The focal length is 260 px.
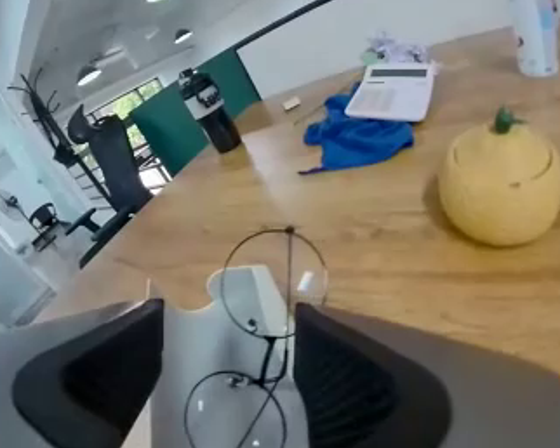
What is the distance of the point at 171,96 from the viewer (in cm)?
95.6

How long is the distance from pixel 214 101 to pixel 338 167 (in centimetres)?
33.7

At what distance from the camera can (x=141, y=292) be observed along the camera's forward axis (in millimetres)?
313

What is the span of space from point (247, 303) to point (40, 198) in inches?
183.07

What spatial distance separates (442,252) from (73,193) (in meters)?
3.456

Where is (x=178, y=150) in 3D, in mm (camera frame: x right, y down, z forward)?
(-483, -349, 1144)

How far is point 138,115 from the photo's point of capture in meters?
1.058

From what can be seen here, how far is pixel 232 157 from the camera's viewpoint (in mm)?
555

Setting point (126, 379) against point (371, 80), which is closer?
point (126, 379)

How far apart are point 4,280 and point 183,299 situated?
310.6 cm

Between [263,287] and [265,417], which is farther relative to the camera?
[263,287]

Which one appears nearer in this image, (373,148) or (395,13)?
(373,148)

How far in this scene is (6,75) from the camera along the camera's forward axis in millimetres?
1556

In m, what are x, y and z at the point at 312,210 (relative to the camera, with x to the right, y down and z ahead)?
(0.038, -0.015, 0.307)

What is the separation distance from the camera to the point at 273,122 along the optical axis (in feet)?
2.006

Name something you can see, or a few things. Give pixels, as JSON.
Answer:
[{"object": "case", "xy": [181, 384]}]

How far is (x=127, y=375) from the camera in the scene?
0.070 metres

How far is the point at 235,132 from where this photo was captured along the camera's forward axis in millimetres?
584
